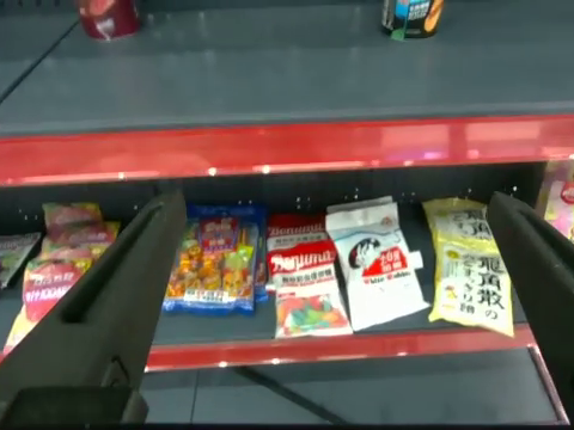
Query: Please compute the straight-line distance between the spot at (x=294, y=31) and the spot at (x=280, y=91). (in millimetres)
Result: 157 mm
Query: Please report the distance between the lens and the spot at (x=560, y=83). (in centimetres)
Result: 35.7 cm
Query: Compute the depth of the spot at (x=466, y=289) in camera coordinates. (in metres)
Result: 0.652 m
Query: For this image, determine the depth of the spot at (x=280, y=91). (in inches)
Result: 14.7 in
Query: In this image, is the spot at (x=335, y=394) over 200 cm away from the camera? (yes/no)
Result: no
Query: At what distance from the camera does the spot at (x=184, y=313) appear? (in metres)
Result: 0.669 m
